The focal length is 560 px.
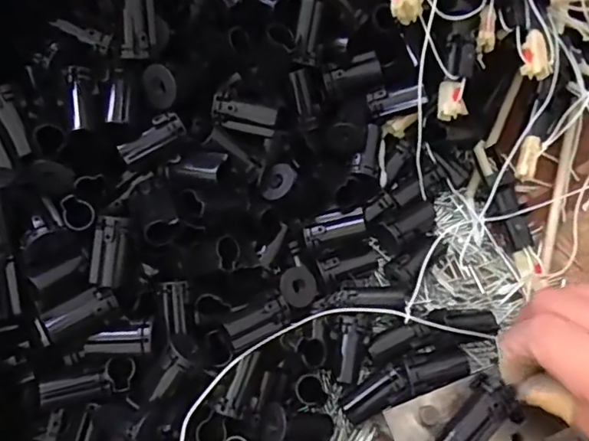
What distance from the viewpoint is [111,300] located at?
283 mm

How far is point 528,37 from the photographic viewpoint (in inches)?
12.64

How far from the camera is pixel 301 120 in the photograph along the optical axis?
0.320 meters

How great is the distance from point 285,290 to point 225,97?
108 mm

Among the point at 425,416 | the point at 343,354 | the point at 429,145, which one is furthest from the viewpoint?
the point at 429,145

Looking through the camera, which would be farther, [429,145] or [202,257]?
[429,145]

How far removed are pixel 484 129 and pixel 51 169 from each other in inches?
10.18

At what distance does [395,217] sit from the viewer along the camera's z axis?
32.3 cm

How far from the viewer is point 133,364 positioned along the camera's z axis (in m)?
0.287

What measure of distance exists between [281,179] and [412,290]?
0.095 m

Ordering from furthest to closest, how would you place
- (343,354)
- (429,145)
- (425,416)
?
(429,145) > (343,354) > (425,416)

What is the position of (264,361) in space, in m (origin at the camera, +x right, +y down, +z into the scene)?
(-0.016, 0.075, 0.294)

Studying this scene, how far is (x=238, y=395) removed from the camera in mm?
277

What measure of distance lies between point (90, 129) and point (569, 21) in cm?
29.5

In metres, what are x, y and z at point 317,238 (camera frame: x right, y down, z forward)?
(0.013, 0.010, 0.313)

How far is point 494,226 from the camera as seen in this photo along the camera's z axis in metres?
0.342

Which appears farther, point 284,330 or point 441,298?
point 441,298

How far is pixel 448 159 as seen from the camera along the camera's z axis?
34.3 cm

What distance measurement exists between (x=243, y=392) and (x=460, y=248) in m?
0.158

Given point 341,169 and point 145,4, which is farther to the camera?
point 341,169

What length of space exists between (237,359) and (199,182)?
0.095 m

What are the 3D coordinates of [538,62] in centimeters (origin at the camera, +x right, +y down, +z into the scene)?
(13.8, -8.9, 31.4)

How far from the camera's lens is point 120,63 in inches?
11.01
